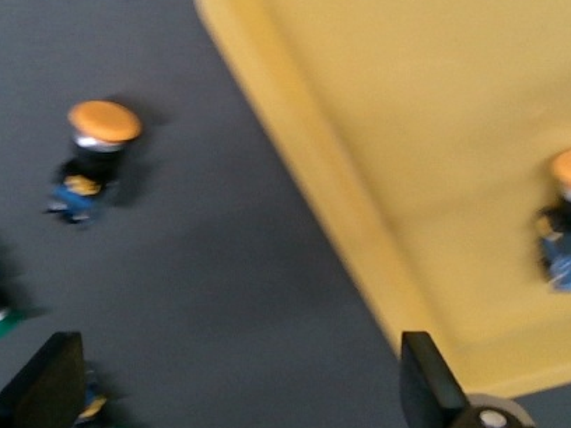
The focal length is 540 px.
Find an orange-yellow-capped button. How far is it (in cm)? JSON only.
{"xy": [102, 119], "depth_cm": 32.7}
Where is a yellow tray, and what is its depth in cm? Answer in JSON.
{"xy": [461, 3], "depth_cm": 28.8}
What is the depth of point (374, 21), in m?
0.298
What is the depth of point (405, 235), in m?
0.346
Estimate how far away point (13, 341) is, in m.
0.450
